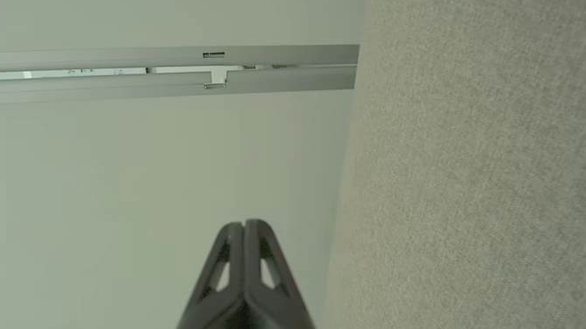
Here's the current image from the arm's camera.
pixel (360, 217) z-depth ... 36.6 cm
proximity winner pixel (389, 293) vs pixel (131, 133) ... Pixel (389, 293)
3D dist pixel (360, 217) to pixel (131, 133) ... 46.1 cm
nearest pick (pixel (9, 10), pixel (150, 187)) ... Pixel (9, 10)
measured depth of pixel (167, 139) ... 69.9 cm
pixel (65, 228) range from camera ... 72.6 cm
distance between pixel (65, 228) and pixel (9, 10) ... 36.7 cm
